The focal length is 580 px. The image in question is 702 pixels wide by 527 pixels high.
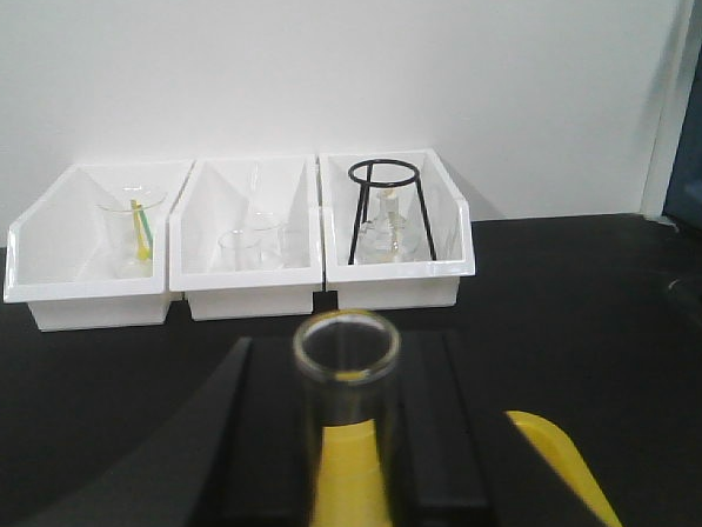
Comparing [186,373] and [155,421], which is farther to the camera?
[186,373]

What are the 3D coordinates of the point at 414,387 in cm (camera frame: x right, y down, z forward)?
(1.0, 2.0, 9.4)

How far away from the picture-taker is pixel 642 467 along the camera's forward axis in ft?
1.475

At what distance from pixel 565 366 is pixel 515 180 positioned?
0.327m

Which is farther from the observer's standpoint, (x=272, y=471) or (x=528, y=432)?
(x=528, y=432)

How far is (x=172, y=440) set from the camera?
8.0cm

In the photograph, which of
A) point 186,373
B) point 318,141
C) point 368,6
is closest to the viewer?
point 186,373

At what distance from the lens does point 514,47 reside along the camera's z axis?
2.319ft

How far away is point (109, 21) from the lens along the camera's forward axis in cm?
65.2

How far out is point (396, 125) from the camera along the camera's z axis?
0.745 meters

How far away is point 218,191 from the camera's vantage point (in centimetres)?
74.6

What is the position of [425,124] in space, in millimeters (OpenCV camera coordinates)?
(98, -182, 747)

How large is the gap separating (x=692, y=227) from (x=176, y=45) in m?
0.699

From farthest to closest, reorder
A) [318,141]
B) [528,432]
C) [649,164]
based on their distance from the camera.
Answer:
[649,164] > [318,141] > [528,432]

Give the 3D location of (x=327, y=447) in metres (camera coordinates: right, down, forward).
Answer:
(-0.004, 0.029, 0.094)

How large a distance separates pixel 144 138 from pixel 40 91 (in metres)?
0.127

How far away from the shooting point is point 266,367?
0.101 metres

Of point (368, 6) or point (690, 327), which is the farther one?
point (368, 6)

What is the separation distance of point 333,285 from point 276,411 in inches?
20.30

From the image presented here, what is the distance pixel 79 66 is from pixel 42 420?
0.410m

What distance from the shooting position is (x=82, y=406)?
51.5 cm

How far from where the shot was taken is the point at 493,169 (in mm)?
789

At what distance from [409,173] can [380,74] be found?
0.474ft
